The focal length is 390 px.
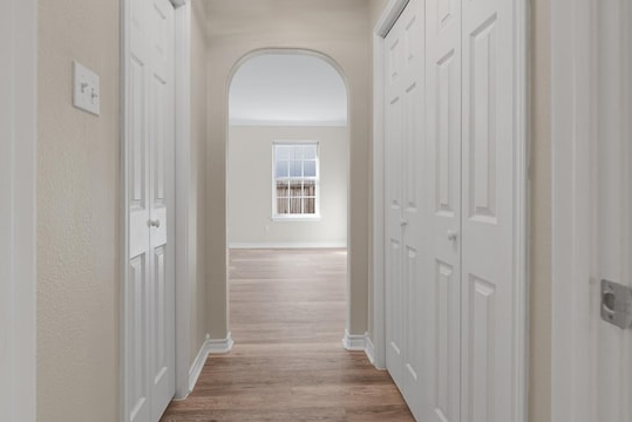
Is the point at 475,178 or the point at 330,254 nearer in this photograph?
the point at 475,178

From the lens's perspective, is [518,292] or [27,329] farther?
[518,292]

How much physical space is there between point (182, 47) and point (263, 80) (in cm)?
346

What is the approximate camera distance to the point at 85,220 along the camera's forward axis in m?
1.06

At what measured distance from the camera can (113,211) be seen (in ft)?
4.05

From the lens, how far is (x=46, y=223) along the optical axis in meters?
0.88

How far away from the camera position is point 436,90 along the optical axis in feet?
5.24

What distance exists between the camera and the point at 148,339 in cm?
160

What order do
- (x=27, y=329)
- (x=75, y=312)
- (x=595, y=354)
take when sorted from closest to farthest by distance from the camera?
(x=595, y=354) < (x=27, y=329) < (x=75, y=312)

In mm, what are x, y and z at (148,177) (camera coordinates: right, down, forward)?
(-713, -141, 1607)

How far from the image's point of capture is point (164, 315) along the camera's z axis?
6.03 ft

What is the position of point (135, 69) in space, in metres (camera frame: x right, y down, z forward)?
(-0.69, -0.54, 1.45)

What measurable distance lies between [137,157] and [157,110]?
0.37 metres

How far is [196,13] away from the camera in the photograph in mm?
2267

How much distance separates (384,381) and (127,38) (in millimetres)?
2120

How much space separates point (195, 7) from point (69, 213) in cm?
175

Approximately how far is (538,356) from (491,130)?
2.08 ft

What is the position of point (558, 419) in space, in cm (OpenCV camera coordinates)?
(36, 31, 59)

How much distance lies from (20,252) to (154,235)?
1042 millimetres

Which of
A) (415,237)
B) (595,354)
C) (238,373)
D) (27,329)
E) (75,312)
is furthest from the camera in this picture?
(238,373)

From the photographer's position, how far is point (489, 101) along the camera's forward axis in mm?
1190

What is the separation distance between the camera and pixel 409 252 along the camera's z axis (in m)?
1.97

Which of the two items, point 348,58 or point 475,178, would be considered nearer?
point 475,178
